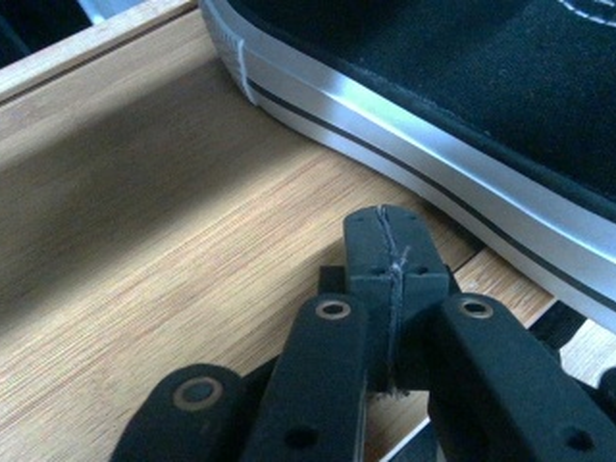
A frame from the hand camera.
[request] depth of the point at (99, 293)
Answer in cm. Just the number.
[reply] 12.8
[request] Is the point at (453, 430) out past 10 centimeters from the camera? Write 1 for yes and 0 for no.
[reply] 0
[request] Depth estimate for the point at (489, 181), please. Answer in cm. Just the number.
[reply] 10.1
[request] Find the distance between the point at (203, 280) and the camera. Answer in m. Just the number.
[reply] 0.123
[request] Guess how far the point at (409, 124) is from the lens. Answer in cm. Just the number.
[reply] 11.0
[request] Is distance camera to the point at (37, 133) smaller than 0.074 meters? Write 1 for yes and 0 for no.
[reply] 0
